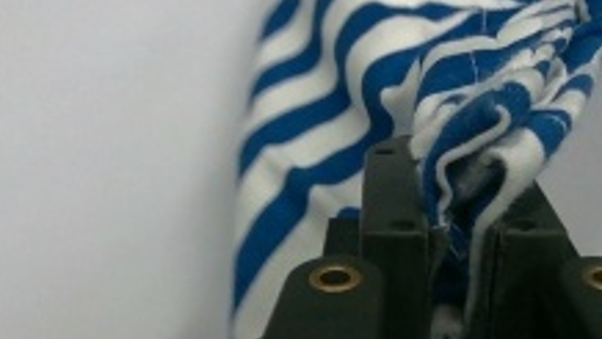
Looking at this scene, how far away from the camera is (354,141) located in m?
0.164

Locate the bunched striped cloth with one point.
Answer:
[470,86]

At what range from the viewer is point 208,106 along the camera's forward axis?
19.4 cm

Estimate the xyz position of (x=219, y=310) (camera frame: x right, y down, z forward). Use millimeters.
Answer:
(-20, 36, 155)

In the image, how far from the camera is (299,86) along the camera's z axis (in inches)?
7.04

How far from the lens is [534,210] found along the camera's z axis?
8.5 cm

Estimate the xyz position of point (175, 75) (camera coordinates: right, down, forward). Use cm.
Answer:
(-3.9, -2.9, 20.1)

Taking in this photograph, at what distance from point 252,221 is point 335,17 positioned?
0.216 feet

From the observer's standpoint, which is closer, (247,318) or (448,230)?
(448,230)

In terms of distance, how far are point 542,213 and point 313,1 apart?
0.413ft

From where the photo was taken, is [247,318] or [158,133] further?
[158,133]

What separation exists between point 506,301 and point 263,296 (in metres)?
0.080

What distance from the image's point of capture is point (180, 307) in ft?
0.513

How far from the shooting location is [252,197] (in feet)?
0.539

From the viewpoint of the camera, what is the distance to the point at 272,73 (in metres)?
0.187

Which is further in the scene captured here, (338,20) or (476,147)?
(338,20)

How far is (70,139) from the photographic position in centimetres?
18.4
